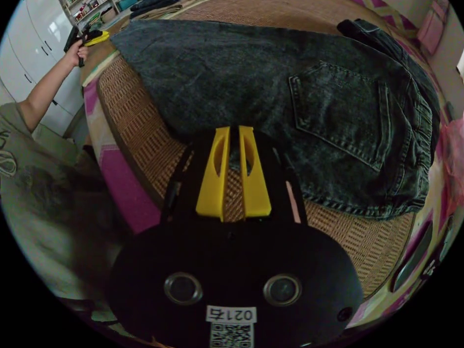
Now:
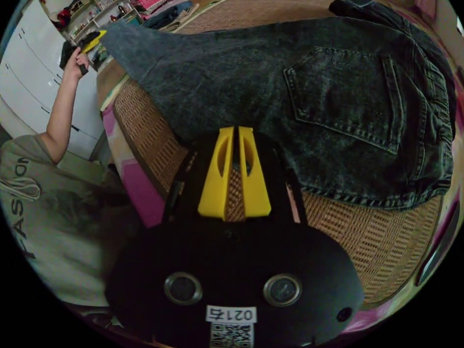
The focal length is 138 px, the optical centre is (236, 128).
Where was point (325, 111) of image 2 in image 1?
[324, 124]
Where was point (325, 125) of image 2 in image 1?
[322, 137]
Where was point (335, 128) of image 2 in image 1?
[331, 141]
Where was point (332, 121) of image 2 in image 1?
[328, 134]
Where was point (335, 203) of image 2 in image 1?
[323, 208]
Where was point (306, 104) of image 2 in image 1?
[308, 114]
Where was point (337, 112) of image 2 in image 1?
[333, 126]
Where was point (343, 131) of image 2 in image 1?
[338, 145]
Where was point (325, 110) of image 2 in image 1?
[323, 123]
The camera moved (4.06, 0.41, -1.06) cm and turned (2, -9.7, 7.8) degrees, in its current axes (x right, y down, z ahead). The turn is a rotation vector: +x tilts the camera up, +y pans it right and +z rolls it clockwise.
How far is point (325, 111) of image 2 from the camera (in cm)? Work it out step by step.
Same point in image 1: (324, 124)
Lens distortion: too large to triangulate
Depth by eye ≈ 19.9 cm
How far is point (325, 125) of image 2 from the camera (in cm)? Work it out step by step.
Same point in image 1: (322, 137)
Lens distortion: too large to triangulate
Depth by eye ≈ 19.3 cm
